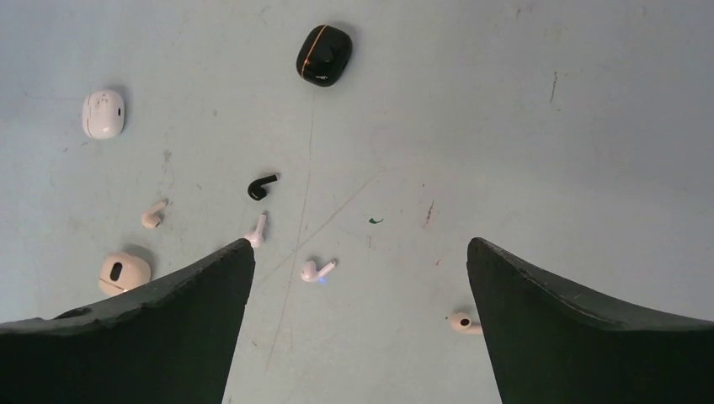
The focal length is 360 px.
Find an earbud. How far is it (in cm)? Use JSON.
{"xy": [311, 275], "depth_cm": 31.3}
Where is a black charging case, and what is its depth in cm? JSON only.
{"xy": [326, 50], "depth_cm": 31.9}
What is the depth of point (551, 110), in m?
0.28
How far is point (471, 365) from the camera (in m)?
0.28
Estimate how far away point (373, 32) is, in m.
0.33
